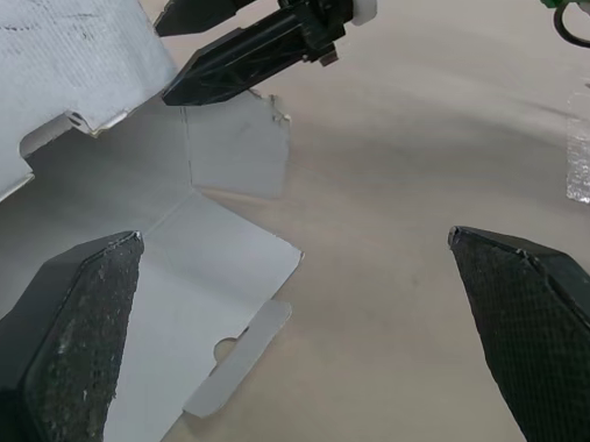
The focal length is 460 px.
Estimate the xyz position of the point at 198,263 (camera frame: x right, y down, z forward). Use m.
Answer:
(-0.054, 0.024, 0.253)

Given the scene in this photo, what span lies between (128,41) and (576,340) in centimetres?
20.1

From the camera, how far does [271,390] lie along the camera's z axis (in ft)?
0.697

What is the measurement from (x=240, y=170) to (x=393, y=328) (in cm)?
12.7

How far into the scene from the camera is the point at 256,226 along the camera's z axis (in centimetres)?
27.4

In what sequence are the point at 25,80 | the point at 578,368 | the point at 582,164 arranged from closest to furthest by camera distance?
the point at 578,368, the point at 25,80, the point at 582,164

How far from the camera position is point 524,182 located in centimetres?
32.4

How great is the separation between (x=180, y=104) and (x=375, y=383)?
0.164 metres

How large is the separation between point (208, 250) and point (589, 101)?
0.358 meters

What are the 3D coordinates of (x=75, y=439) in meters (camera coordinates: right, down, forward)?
(-0.032, 0.031, 0.064)

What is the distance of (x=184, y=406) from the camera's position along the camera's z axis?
20.3 cm

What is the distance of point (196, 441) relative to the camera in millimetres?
195

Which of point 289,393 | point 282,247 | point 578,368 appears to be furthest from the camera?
point 282,247

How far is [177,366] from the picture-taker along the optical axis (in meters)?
0.214

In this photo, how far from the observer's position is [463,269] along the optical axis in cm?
9.9

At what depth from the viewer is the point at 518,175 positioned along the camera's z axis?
1.076ft

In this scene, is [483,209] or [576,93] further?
[576,93]

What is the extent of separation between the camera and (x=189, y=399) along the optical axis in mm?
205

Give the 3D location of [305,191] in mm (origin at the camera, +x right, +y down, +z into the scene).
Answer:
(7, -19, 296)

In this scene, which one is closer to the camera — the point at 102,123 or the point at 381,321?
the point at 102,123

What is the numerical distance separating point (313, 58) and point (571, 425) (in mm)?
187

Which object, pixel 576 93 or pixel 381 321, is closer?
pixel 381 321

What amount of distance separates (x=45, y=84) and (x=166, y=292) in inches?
4.61
